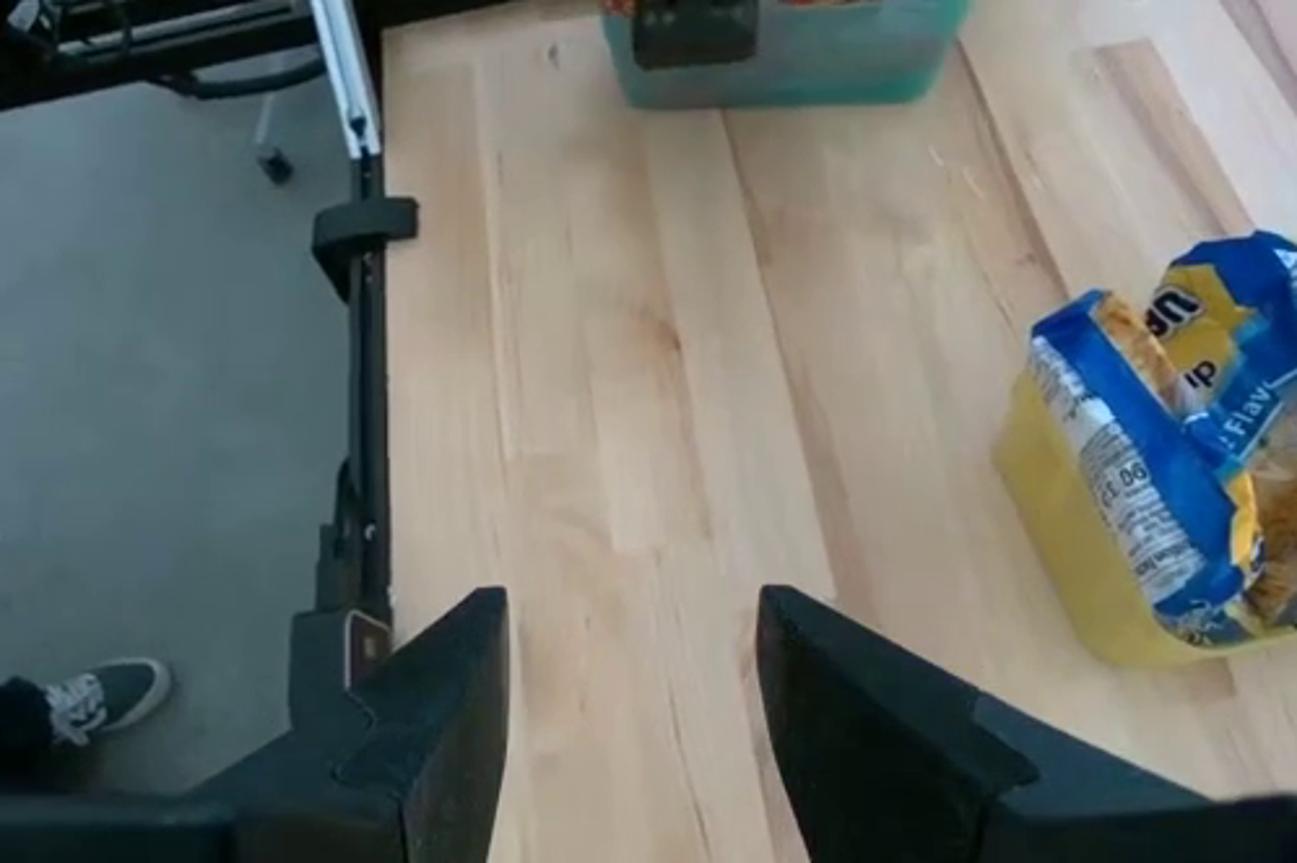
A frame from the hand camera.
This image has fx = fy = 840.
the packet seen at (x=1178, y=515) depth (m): 0.252
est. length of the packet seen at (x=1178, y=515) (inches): 4.7
